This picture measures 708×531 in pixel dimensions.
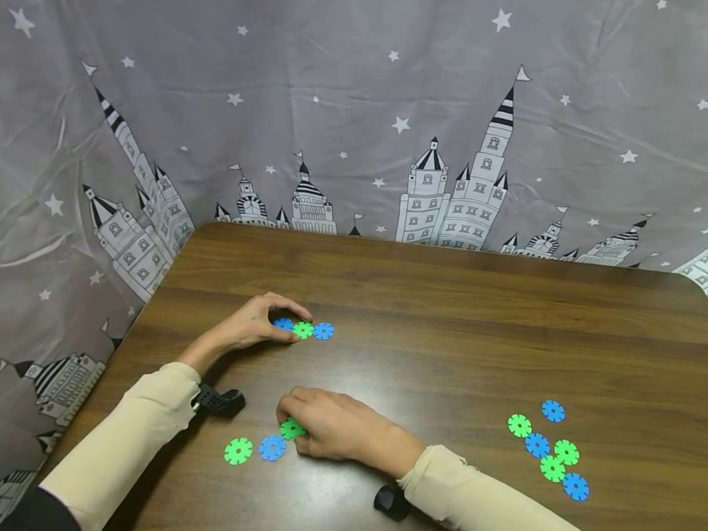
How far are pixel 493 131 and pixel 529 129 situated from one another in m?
0.051

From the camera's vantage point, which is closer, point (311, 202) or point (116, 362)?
point (116, 362)

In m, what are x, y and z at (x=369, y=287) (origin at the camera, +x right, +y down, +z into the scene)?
(0.029, 0.044, 0.627)

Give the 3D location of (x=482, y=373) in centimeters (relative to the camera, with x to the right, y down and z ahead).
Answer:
(19.6, 18.4, 52.5)

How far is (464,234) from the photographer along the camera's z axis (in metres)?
0.709

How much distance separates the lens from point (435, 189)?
1.995 feet

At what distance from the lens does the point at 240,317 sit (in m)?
0.498

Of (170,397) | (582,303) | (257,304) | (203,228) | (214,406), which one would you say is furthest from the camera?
(203,228)

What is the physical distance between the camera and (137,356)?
53.7 centimetres

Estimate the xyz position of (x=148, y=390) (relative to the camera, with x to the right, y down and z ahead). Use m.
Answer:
(-0.216, 0.148, 0.404)

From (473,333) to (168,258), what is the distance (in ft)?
1.737

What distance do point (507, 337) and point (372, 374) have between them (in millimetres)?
234

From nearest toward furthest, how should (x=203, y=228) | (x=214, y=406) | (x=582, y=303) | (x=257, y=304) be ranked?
(x=214, y=406) → (x=257, y=304) → (x=582, y=303) → (x=203, y=228)

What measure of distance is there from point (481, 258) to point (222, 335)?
489 mm

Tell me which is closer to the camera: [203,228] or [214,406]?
[214,406]

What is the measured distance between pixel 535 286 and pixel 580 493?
1.171 ft

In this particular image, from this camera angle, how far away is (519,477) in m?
0.438

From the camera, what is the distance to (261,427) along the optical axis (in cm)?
47.8

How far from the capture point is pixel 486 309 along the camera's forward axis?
0.600 metres

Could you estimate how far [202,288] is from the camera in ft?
2.019

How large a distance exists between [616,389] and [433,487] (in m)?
0.376

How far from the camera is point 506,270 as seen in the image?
26.34 inches

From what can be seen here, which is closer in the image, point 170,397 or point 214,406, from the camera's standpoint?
point 170,397
